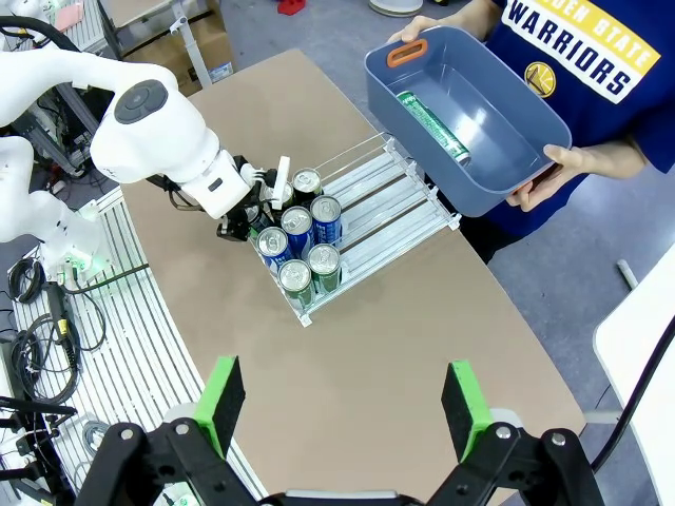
the green can near (x=293, y=273) aperture needed (m): 0.044
distance camera to the green can near (x=293, y=273) (m): 0.589
